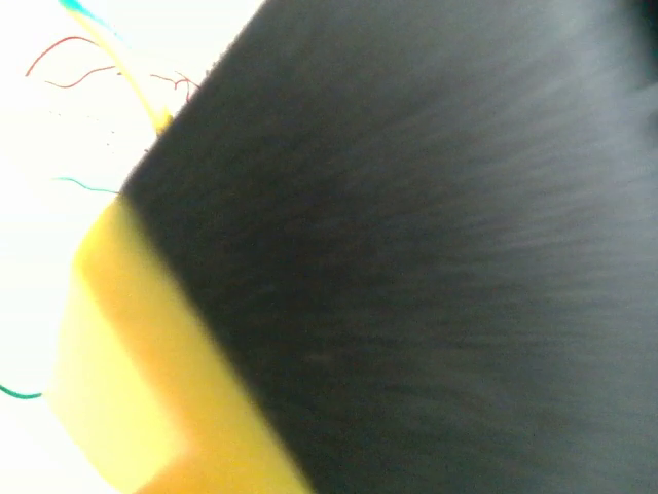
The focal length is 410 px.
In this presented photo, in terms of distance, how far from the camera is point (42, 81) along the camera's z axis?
51.3cm

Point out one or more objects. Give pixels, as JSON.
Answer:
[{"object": "thin red cable", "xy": [68, 38]}]

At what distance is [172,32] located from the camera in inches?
21.85

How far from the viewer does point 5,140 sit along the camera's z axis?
454mm

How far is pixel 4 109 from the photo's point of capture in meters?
0.475

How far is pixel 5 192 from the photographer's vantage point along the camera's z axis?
0.409m
